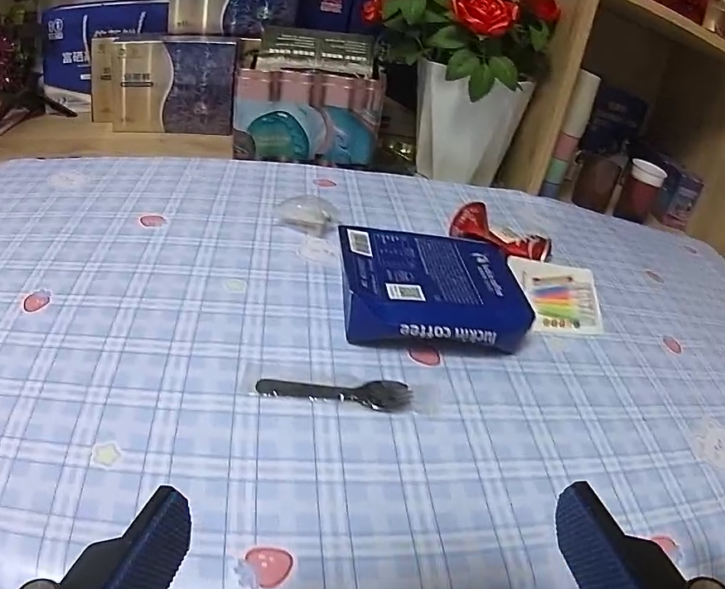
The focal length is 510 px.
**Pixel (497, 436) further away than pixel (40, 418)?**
yep

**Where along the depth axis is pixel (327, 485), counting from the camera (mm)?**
279 millimetres, roughly.

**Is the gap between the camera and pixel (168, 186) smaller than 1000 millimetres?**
yep

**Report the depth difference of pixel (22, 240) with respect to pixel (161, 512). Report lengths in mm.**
339 millimetres, approximately.

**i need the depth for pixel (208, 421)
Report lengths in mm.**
Pixel (208, 421) sits about 300 millimetres away.

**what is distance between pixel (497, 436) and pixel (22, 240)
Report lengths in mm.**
Best guess: 472 millimetres.

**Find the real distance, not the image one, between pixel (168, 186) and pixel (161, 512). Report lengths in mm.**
I'd say 532 millimetres.

